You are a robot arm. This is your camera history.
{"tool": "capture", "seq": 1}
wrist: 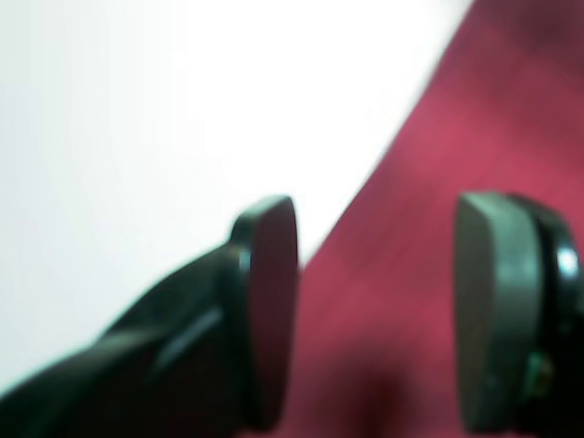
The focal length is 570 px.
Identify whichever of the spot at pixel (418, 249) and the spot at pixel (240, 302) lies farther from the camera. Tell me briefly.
Looks like the spot at pixel (418, 249).
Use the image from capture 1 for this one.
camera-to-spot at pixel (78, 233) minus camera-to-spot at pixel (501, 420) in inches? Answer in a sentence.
The spot at pixel (78, 233) is 3.9 inches farther back.
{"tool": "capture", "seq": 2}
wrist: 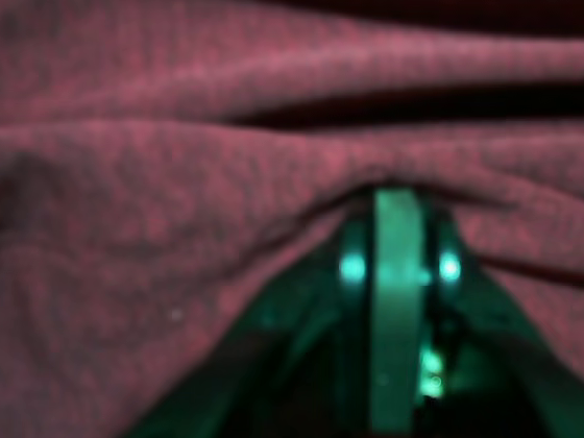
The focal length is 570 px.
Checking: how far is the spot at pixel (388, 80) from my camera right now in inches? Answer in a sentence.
I'd say 5.0 inches.
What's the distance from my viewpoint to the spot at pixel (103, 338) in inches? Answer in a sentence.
I'd estimate 4.9 inches.
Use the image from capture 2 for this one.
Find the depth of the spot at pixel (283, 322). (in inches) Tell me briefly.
Approximately 3.3 inches.
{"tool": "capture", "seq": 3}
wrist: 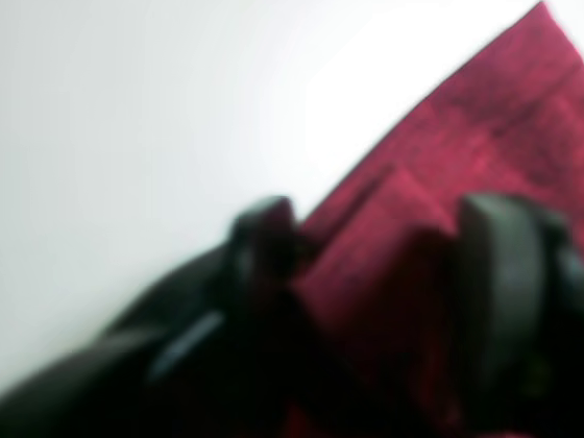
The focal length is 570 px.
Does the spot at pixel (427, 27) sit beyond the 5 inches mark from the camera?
yep
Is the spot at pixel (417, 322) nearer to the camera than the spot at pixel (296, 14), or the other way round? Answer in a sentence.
The spot at pixel (417, 322) is closest.
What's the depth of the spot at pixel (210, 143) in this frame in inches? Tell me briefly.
Roughly 5.7 inches.
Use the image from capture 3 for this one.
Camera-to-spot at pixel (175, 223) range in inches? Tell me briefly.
5.4 inches.
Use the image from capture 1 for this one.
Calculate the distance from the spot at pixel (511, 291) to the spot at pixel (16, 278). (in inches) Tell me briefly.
Looks like 6.2 inches.
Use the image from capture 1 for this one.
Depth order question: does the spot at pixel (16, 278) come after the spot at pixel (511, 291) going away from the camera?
yep
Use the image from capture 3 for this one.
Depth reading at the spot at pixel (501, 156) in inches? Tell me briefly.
Roughly 5.7 inches from the viewpoint.
